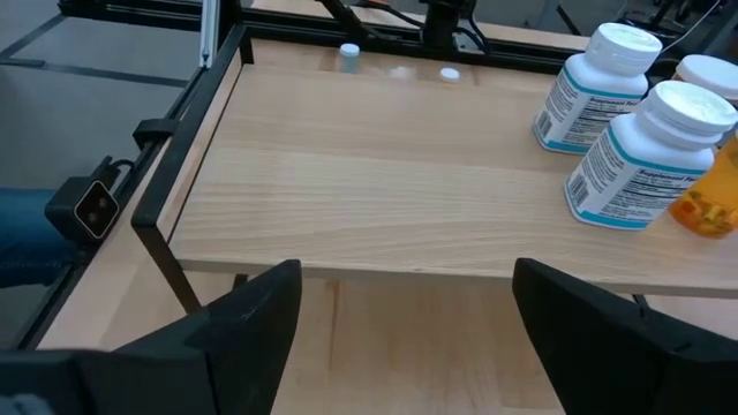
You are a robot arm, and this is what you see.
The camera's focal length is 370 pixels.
Hooking the round white cap near (x=624, y=47) and towing it leftward across the picture would take it which way, away from the centre or toward the centre?
toward the centre
Suppose the white bottle near (x=601, y=87) and a cup placed at the exact middle of the image trade positions. Which way does the cup travel, left or right?
right
